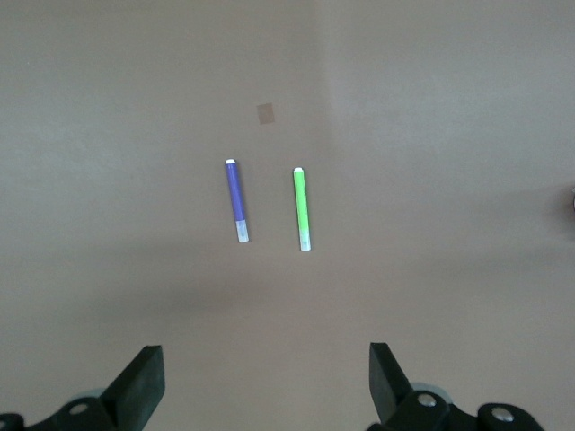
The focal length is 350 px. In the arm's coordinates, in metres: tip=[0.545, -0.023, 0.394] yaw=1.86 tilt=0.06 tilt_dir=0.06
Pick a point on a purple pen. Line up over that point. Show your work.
Purple pen: at (236, 199)
Spot straight below the gripper: (287, 222)
Offset right in the picture: about -0.079 m
Offset up in the picture: about 0.038 m
Picture right, in the arm's axes = (cos(yaw), sin(yaw)) = (cos(1.86), sin(1.86)) = (-0.285, 0.958)
Picture up, in the arm's axes = (-sin(yaw), cos(yaw)) = (-0.958, -0.285)
Move = offset right * picture right + offset up * picture up = -0.079 * (-0.285, 0.958) + 0.038 * (-0.958, -0.285) = (-0.014, -0.087) m
New position = tip + move = (0.545, -0.023) + (-0.014, -0.087) = (0.531, -0.110) m
Distance to move = sqrt((-0.014)^2 + (-0.087)^2) = 0.088 m
Lined up before the move (within 0.02 m)? 0.088 >= 0.02, so no
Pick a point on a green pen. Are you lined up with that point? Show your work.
Green pen: at (303, 206)
Spot straight below the gripper: (287, 222)
Offset right in the picture: about 0.026 m
Offset up in the picture: about 0.026 m
Picture right, in the arm's axes = (cos(yaw), sin(yaw)) = (cos(1.86), sin(1.86)) = (-0.285, 0.958)
Picture up, in the arm's axes = (-sin(yaw), cos(yaw)) = (-0.958, -0.285)
Move = offset right * picture right + offset up * picture up = 0.026 * (-0.285, 0.958) + 0.026 * (-0.958, -0.285) = (-0.032, 0.017) m
New position = tip + move = (0.545, -0.023) + (-0.032, 0.017) = (0.513, -0.006) m
Distance to move = sqrt((-0.032)^2 + 0.017^2) = 0.036 m
Lined up (within 0.02 m)? 0.036 >= 0.02, so no
